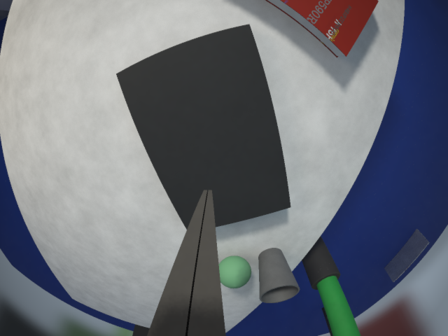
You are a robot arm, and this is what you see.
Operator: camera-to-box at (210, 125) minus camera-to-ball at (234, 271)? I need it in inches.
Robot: -3.2
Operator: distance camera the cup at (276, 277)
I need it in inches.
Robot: 10.6
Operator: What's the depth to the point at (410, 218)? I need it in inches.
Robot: 48.1
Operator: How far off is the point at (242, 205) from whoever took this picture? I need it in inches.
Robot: 10.3
